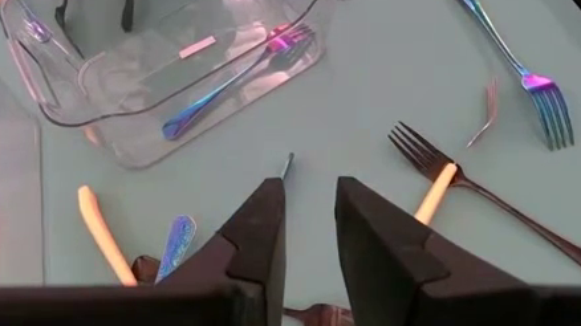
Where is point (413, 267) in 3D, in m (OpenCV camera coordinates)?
(0.018, 0.015, 0.066)

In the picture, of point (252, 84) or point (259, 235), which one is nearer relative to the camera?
point (259, 235)

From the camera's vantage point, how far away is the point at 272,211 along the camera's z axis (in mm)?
87

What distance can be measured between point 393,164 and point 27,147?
0.34 meters

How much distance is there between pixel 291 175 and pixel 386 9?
0.685 feet

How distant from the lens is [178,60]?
43.3cm

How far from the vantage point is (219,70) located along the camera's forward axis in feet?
1.39

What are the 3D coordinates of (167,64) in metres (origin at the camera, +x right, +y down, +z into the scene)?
(-0.126, -0.101, 0.431)

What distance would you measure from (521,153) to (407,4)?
7.34 inches

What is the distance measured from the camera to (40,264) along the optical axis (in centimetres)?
35.2

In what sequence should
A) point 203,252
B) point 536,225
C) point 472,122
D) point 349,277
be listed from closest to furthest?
point 203,252, point 349,277, point 536,225, point 472,122

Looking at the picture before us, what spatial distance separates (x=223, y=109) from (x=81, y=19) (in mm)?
212

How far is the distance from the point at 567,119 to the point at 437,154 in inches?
4.53

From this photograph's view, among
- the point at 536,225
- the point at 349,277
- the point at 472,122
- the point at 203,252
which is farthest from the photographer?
the point at 472,122

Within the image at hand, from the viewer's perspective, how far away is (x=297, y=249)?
0.35 metres

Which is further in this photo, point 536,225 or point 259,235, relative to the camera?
point 536,225

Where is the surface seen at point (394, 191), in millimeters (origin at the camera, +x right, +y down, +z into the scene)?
(86, 23, 369)

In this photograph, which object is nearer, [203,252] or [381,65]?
[203,252]

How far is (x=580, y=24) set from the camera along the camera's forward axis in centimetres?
42.8

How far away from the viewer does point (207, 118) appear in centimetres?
40.3

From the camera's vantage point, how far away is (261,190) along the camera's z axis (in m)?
0.10

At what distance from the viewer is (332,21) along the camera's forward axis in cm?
44.4
